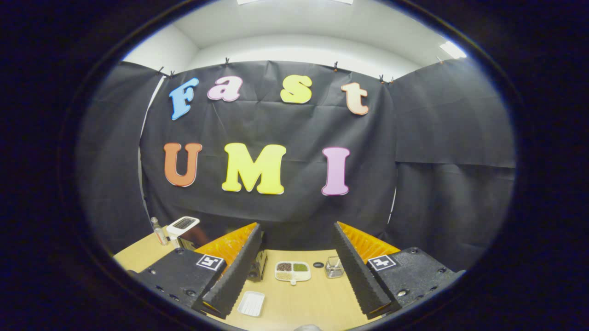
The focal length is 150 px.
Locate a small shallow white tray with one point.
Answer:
(250,303)

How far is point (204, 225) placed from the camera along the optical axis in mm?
708

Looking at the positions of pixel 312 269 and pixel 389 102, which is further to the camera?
pixel 389 102

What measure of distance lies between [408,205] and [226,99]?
130.2cm

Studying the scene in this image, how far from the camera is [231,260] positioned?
0.246 feet

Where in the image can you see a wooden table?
(313, 303)

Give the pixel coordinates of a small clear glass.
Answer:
(334, 267)

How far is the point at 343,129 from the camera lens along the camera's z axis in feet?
2.608

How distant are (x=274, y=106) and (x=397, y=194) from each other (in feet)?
3.144

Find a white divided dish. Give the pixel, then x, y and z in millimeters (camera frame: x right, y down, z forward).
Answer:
[292, 271], at (-26, 537, 506)

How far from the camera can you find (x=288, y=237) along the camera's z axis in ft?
2.541

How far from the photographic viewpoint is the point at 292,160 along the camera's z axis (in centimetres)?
79.6

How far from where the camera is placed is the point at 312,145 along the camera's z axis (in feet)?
2.610

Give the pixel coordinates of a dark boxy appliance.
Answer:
(256, 269)

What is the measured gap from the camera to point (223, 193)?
0.750 metres

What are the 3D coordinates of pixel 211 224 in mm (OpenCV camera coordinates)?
(-527, 390, 718)

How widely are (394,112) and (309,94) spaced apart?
58.2 cm

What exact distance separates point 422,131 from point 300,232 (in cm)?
95.9

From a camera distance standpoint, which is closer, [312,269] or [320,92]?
[312,269]

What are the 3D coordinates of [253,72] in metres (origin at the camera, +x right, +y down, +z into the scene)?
(-0.292, -0.700, 0.725)

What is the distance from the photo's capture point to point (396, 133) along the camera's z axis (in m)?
0.778

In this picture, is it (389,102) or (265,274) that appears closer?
(265,274)

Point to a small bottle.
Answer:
(159, 231)
